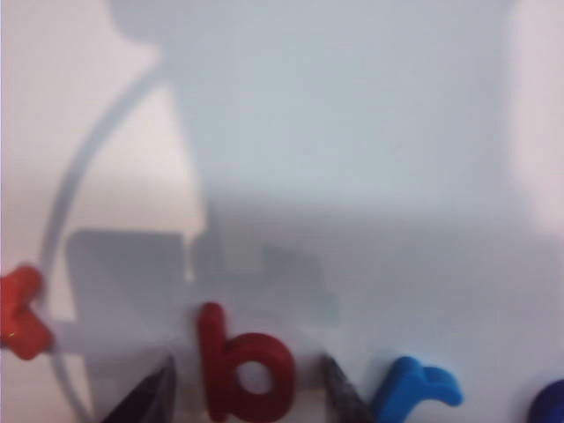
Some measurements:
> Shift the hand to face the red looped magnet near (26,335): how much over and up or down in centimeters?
The offset is 5.6 cm to the left and 0.3 cm up.
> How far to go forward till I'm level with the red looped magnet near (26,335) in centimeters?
It's 0.6 cm.
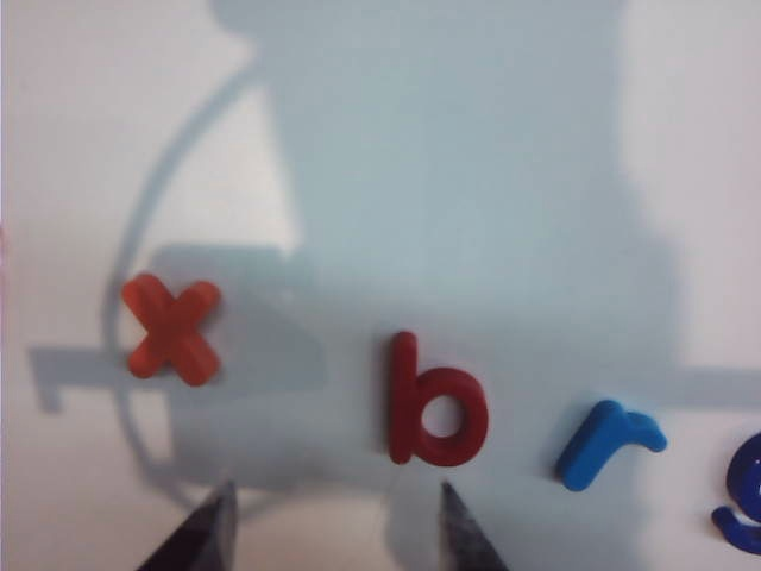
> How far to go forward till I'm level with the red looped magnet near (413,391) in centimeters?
It's 3.2 cm.
